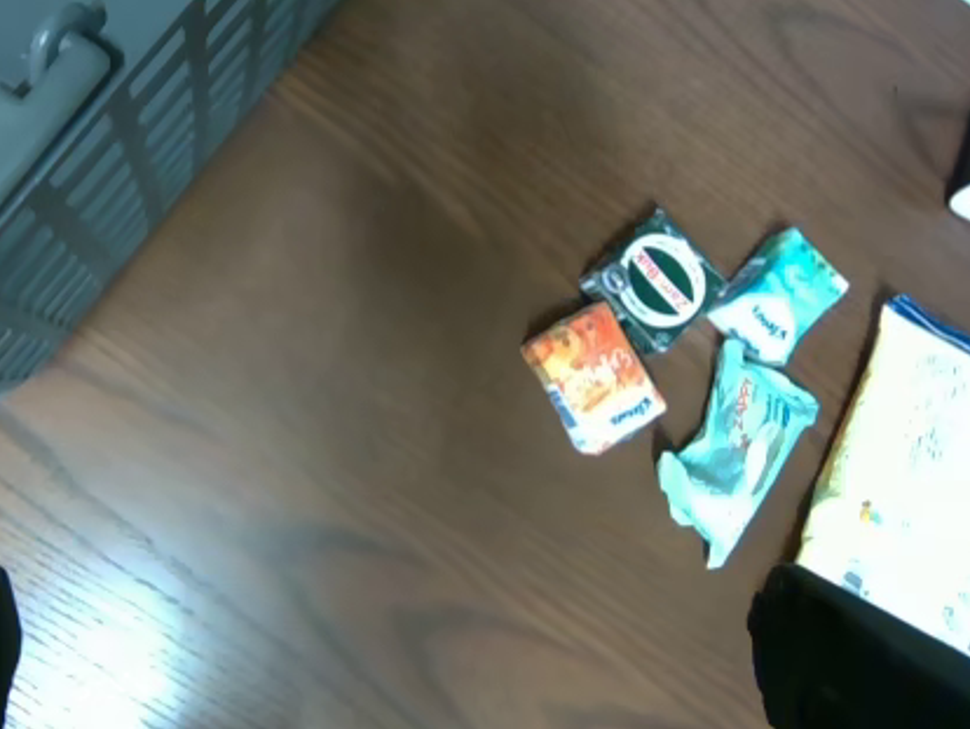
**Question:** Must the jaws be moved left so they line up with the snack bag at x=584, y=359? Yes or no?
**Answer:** No

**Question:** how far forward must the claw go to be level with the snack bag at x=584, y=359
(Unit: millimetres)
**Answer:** 312

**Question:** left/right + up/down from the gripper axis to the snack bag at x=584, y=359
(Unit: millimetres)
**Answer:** 117 right; 127 down

